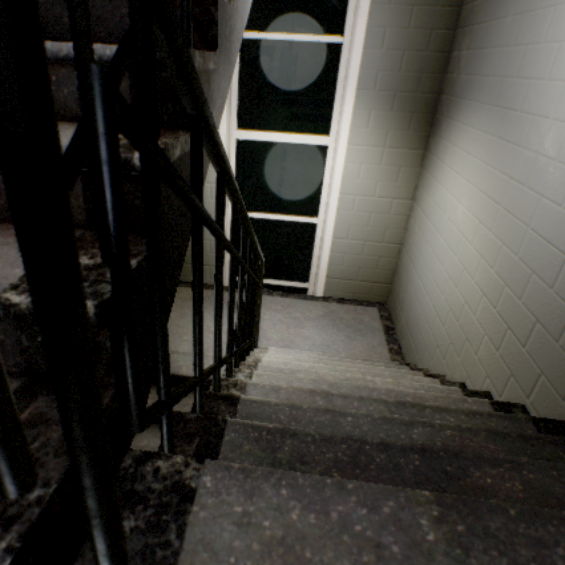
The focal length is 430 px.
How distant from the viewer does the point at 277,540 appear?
26.7 inches

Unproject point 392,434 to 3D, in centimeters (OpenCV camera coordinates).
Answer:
(36, 51, 141)

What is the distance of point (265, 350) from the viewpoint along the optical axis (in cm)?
357

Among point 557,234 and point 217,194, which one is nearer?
point 217,194

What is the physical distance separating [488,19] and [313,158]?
1.91 m

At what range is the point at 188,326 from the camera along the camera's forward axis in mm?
4413

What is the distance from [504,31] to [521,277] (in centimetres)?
177

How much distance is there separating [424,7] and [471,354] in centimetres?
310

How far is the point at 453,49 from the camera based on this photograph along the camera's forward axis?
4117 millimetres

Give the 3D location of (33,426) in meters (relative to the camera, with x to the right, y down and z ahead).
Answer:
(-0.39, 0.23, 0.62)

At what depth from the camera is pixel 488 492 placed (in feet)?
3.39

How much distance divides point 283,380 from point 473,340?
4.58ft

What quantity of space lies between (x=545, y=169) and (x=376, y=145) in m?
2.40

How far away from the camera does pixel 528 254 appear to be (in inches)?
93.0

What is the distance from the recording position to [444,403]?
212 centimetres

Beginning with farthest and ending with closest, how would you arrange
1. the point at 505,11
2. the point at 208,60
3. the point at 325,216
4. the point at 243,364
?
the point at 325,216
the point at 505,11
the point at 243,364
the point at 208,60

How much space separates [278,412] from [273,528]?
0.74m

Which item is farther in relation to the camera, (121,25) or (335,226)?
(335,226)

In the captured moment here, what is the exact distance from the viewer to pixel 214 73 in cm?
129

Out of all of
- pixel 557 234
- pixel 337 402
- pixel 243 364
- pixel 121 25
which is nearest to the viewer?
pixel 121 25

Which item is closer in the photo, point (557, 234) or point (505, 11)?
point (557, 234)

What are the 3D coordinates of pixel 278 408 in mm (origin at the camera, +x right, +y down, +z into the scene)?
(-19, 448, 1460)

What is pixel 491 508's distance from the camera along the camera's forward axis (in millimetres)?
790
